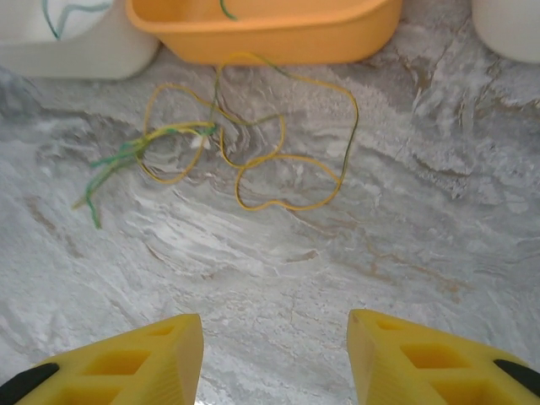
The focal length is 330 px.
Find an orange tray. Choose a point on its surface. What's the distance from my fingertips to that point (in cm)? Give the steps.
Where the fingertips would meet: at (274, 327), depth ~ 9.3 cm
Orange tray: at (288, 31), depth ~ 23.6 cm
Forward = object depth - fingertip depth = 23.6 - 9.3 = 14.3 cm
Right of the fingertips ~ 1.1 cm
Down from the fingertips ~ -15.9 cm
Straight-line distance = sqrt(forward**2 + right**2 + down**2) = sqrt(14.3**2 + 1.1**2 + (-15.9)**2) = 21.4 cm
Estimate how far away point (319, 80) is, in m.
0.290
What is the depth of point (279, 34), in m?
0.241
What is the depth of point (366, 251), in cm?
23.8
